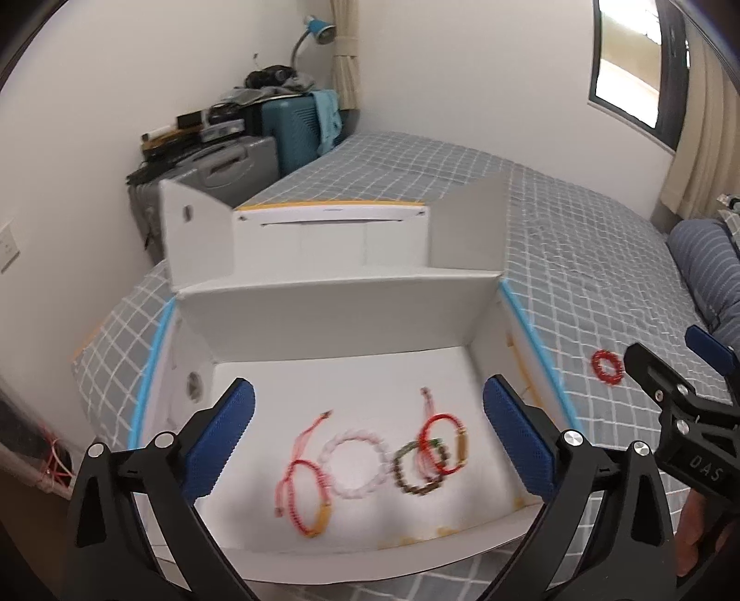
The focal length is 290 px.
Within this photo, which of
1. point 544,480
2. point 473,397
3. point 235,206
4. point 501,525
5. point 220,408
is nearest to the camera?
point 544,480

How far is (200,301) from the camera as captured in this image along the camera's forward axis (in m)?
0.240

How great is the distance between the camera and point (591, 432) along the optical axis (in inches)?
10.04

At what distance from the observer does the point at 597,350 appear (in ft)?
1.181

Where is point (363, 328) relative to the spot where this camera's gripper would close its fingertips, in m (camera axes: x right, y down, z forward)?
(-0.005, -0.009, 0.171)

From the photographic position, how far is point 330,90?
35.27 inches

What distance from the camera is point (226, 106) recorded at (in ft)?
2.218

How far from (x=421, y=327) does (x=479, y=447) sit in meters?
0.151

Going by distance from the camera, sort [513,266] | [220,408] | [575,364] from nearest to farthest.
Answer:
[220,408] → [575,364] → [513,266]

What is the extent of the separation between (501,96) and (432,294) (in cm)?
107.0

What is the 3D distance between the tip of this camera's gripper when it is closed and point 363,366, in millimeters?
202

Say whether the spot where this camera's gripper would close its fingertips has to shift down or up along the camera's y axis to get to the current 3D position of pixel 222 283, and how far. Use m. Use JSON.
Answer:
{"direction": "up", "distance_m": 0.054}

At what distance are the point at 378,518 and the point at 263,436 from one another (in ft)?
0.468

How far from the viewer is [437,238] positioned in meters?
0.459

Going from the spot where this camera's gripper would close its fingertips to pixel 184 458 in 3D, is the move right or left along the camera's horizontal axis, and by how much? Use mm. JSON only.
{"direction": "left", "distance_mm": 51}

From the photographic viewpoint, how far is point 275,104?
2.361 feet

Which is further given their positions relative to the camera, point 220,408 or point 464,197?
point 464,197

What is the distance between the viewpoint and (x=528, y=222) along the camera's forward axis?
68.9 cm

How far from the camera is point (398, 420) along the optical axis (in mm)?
282

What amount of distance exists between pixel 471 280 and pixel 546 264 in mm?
407

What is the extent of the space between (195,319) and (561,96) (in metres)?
1.318

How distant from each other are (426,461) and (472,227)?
27.9 centimetres

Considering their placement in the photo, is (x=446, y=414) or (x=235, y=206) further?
(x=235, y=206)

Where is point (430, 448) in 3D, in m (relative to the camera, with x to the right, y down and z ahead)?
(0.064, 0.147, 0.258)

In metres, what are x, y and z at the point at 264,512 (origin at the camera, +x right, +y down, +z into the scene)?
(-0.098, 0.197, 0.202)

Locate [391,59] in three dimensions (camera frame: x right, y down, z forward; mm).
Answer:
(99, -1020, 858)

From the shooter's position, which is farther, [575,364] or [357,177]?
[357,177]
